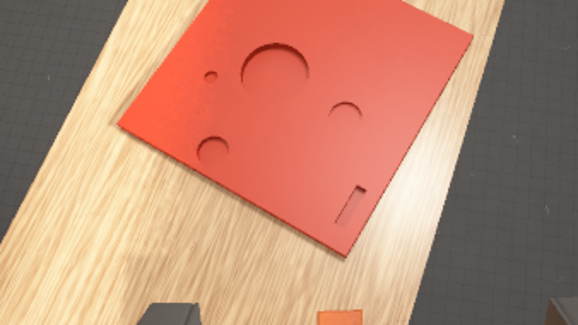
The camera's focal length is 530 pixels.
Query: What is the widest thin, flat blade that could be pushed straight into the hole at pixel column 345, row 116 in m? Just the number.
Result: 0.024
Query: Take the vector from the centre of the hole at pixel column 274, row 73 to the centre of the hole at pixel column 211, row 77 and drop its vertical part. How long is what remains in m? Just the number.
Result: 0.048
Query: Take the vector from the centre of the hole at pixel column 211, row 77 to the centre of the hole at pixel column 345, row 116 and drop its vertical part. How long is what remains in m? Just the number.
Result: 0.107
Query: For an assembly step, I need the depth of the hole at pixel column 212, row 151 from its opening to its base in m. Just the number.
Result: 0.006
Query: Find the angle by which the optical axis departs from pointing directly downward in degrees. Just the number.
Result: 20
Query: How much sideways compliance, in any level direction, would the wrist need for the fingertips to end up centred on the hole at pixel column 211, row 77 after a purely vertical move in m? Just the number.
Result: 0.220
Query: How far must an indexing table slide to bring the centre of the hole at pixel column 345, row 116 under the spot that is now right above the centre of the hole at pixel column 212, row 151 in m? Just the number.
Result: 0.100
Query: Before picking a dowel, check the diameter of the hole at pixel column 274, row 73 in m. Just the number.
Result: 0.052
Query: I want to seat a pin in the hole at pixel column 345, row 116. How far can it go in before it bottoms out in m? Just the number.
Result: 0.004
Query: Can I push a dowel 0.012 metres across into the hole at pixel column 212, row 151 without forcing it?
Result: yes
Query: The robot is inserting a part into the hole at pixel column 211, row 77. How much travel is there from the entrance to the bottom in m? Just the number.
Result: 0.005
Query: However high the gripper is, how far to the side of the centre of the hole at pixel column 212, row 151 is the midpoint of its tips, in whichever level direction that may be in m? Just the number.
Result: 0.167
